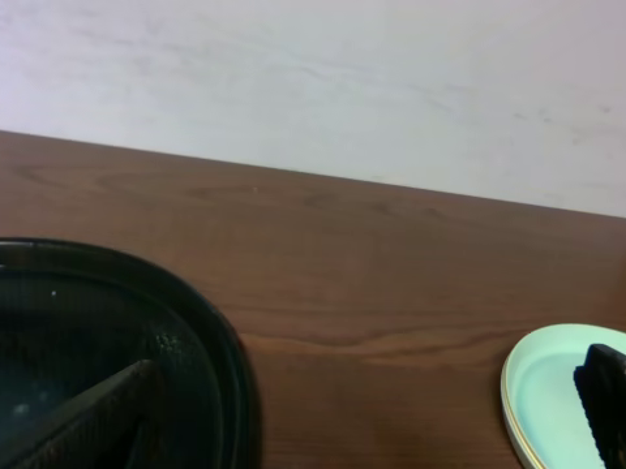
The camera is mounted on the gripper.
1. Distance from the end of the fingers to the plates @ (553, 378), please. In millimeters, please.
approximately 292 millimeters
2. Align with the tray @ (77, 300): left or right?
left
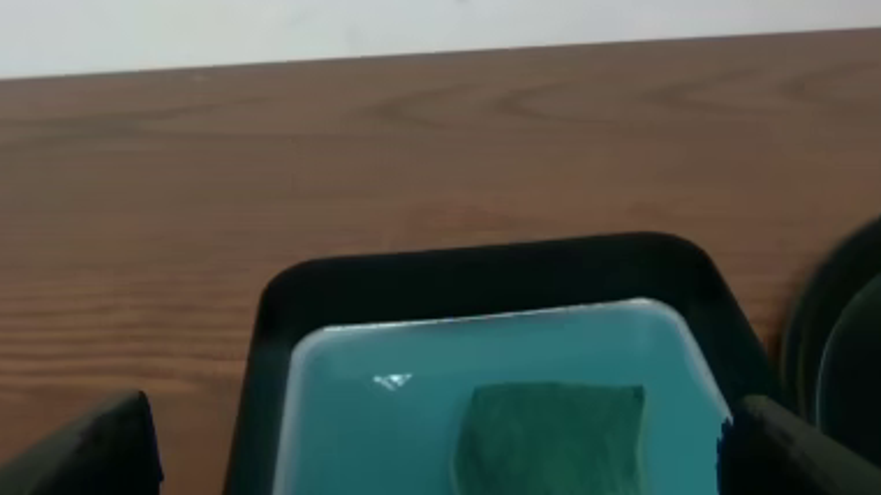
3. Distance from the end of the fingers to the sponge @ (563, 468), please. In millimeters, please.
approximately 164 millimeters
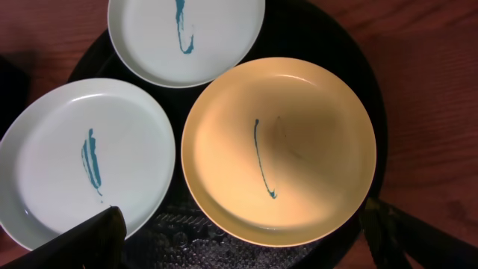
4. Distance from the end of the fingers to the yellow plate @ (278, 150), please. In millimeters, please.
approximately 158 millimeters
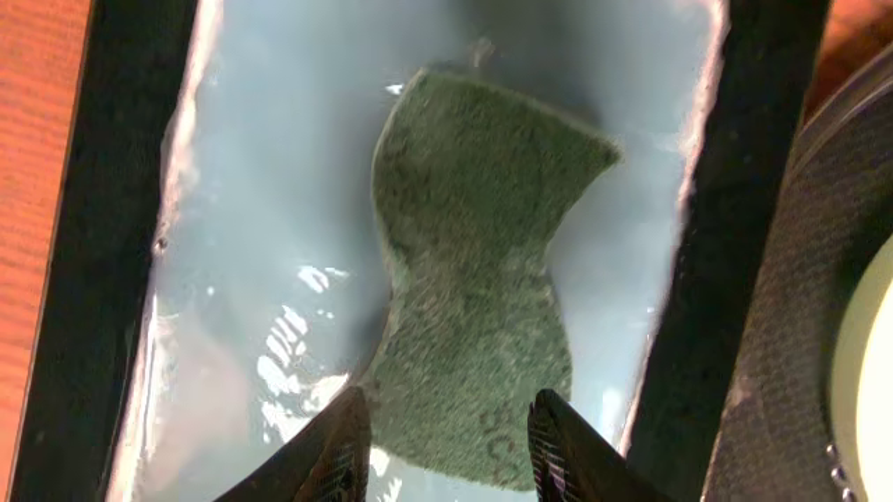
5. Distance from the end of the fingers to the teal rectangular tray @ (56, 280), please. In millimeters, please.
approximately 101 millimeters
